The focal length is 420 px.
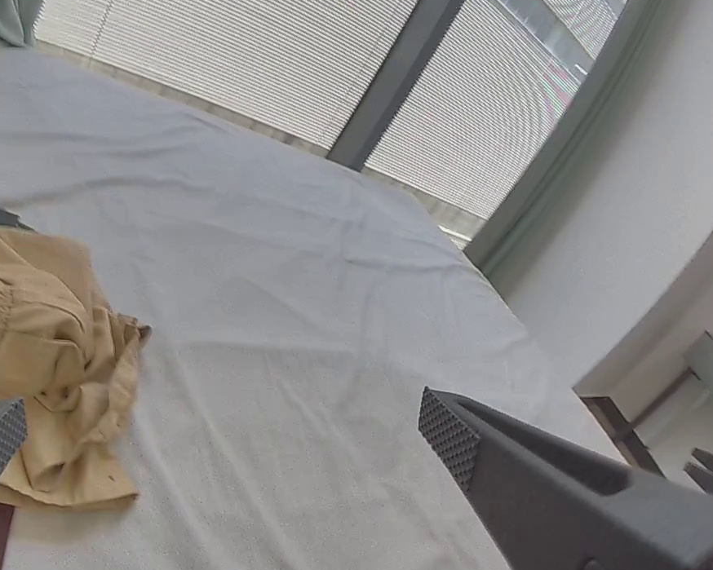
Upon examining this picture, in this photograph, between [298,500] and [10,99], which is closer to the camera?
[298,500]

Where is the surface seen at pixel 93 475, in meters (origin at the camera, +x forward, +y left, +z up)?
(0.310, 0.210, -0.177)

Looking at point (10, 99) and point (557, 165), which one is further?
point (557, 165)

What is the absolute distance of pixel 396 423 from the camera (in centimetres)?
67.9

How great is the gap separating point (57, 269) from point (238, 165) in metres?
0.76

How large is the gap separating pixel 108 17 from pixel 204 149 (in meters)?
0.57

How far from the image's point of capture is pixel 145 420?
41.5cm

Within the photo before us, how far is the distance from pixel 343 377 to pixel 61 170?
1.921ft

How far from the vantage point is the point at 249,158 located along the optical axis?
1.14m

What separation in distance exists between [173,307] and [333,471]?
11.95 inches

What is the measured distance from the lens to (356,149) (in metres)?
1.66

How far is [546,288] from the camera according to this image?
7.120 ft

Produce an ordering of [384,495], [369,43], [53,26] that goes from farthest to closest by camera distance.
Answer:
[369,43] → [53,26] → [384,495]

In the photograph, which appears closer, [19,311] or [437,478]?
[19,311]

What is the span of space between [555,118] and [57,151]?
2234mm

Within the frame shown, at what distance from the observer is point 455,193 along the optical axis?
2098 mm

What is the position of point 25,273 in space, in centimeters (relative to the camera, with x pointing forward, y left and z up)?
(30.1, 28.9, -0.2)

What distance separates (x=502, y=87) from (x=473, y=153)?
12.91 inches

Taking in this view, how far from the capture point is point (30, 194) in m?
0.48

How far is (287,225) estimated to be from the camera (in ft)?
3.12

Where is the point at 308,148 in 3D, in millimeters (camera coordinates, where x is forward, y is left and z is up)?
(1684, 181, 557)

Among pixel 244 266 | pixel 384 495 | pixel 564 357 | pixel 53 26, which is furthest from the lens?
pixel 564 357

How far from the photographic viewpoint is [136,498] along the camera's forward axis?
1.152ft
